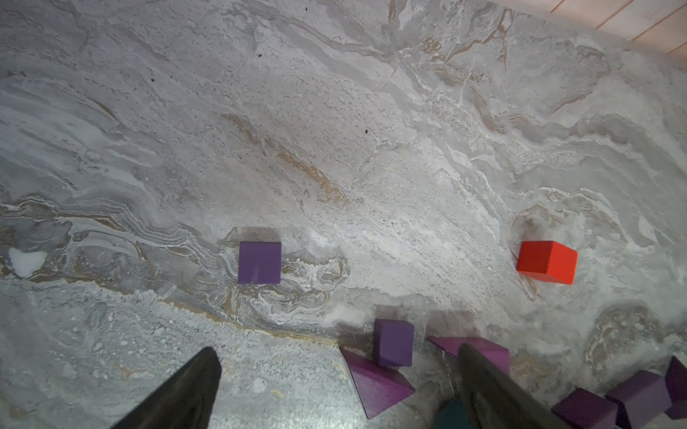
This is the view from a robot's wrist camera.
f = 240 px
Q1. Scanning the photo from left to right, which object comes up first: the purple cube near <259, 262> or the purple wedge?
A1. the purple cube

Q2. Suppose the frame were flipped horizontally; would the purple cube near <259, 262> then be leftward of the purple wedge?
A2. no

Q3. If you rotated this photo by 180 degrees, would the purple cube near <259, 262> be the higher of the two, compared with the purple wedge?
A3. no

